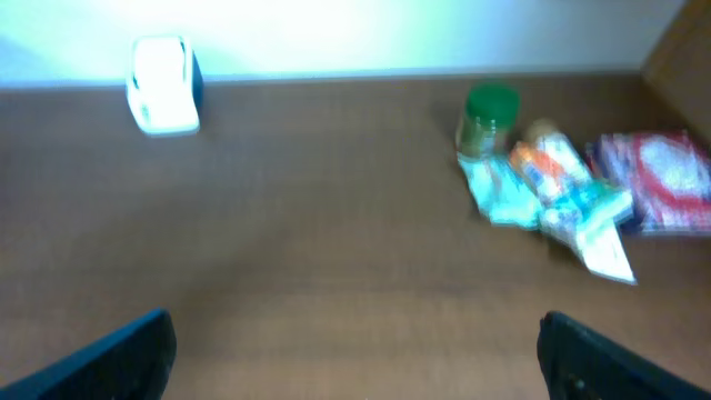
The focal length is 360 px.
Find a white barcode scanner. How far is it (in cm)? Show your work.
Location: (163, 79)
Edge pixels: (164, 36), (164, 136)
Span in pixels = 136 - 36 = 100 px
True span: about 15.6 cm
Depth = focal length * true span / span in pixels = 360 * 15.6 / 100 = 56.2 cm
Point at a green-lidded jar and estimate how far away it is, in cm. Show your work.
Location: (487, 122)
Edge pixels: (476, 156), (499, 83)
Span in pixels = sqrt((499 - 476)^2 + (156 - 83)^2) = 77 px
True span: about 9.8 cm
Depth = focal length * true span / span in pixels = 360 * 9.8 / 77 = 45.8 cm
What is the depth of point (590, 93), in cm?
61.3
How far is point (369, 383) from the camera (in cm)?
32.6
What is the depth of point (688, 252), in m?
0.41
